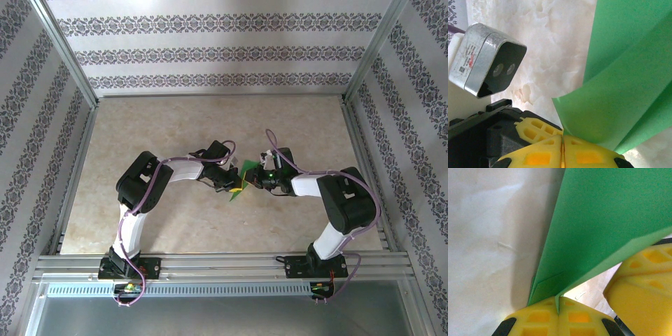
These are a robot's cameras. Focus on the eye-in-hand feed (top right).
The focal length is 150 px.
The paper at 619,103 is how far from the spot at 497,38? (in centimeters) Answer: around 8.0 cm
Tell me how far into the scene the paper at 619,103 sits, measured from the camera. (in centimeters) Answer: around 8.5 cm
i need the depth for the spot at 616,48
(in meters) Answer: around 0.090 m
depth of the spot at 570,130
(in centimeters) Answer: around 9.3 cm
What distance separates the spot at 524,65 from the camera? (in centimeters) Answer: around 20.4 cm
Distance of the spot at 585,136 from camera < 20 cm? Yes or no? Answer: yes
